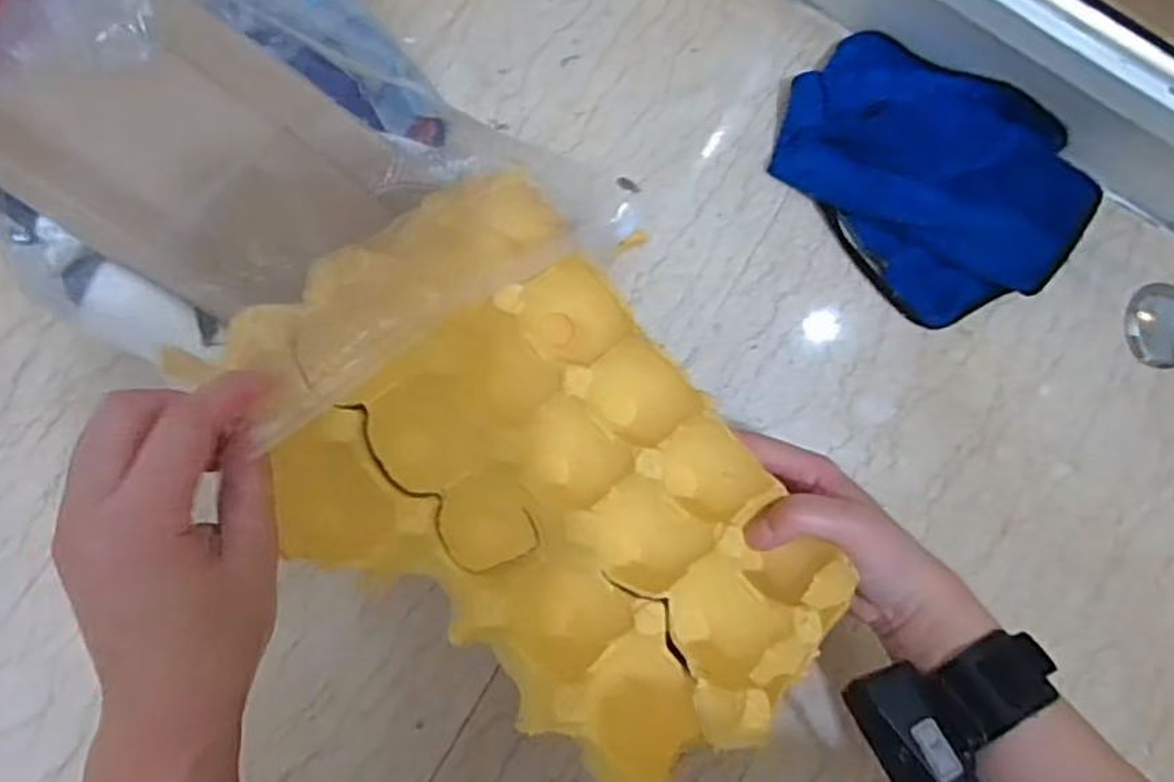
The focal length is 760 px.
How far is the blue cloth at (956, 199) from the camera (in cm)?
50.3
